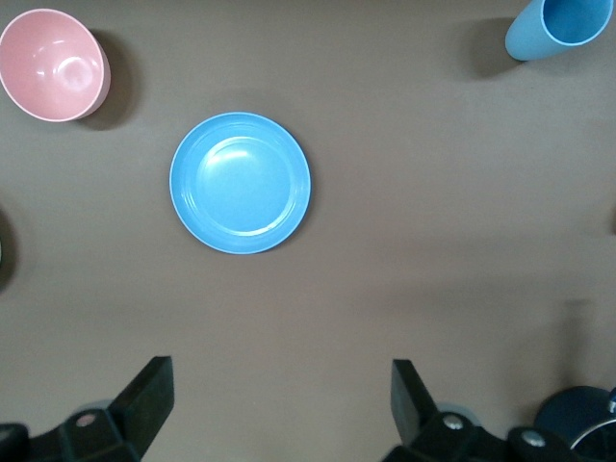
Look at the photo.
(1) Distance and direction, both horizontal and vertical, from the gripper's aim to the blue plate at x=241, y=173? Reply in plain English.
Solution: Slide 8.6 cm to the left and 10.0 cm up.
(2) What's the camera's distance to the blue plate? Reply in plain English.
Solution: 54.0 cm, roughly.
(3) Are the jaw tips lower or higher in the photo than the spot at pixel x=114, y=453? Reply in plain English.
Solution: In the photo, the jaw tips appear higher than the spot at pixel x=114, y=453.
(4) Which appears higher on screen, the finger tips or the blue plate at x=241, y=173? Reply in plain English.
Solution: In the picture, the blue plate at x=241, y=173 appears higher than the finger tips.
